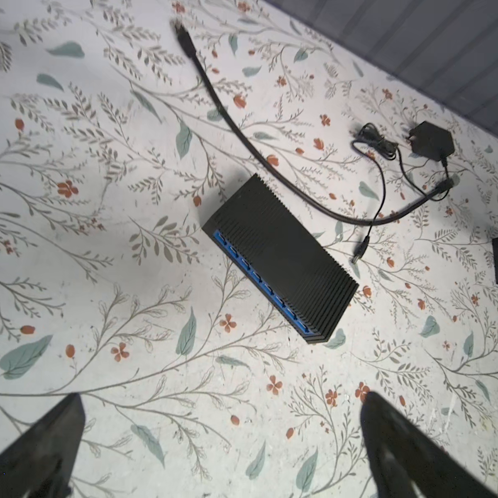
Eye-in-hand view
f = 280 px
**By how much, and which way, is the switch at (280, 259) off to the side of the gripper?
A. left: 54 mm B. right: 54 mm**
B

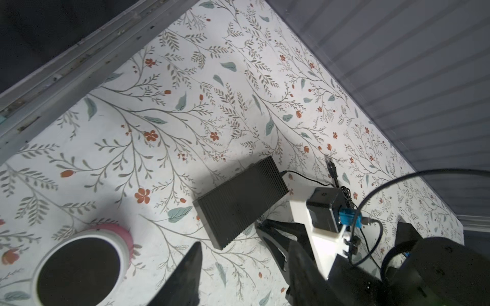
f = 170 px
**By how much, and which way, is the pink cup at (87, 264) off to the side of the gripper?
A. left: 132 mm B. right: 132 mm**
A

